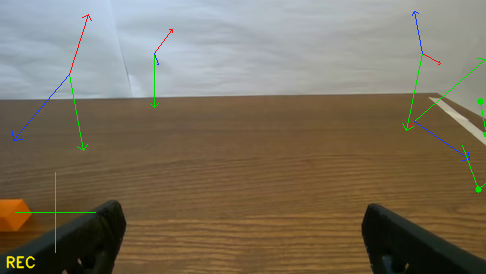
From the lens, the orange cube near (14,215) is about 11.5 inches away.
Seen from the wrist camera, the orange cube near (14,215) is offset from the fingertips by 10.7 inches left.
